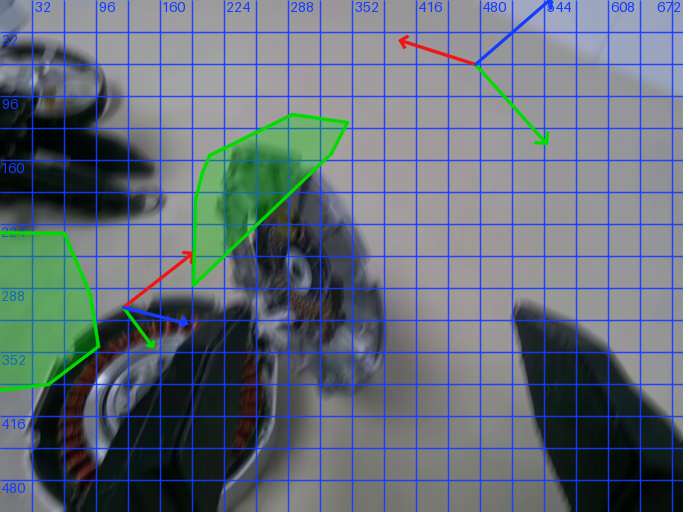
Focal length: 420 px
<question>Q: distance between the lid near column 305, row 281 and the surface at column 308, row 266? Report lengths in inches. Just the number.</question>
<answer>0.3</answer>
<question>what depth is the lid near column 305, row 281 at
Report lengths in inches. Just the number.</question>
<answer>5.9</answer>
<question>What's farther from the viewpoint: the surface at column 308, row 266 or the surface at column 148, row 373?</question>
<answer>surface at column 148, row 373</answer>
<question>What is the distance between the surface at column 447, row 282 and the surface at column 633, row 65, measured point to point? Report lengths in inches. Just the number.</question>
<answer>18.0</answer>
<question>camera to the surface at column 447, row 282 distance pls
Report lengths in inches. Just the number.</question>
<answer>9.6</answer>
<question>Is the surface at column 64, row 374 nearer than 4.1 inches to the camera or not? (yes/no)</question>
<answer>No.</answer>
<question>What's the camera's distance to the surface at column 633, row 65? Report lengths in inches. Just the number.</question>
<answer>19.6</answer>
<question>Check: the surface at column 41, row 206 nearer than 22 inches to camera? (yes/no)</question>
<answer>Yes.</answer>
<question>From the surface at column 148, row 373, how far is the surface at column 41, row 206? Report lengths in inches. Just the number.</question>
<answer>6.2</answer>
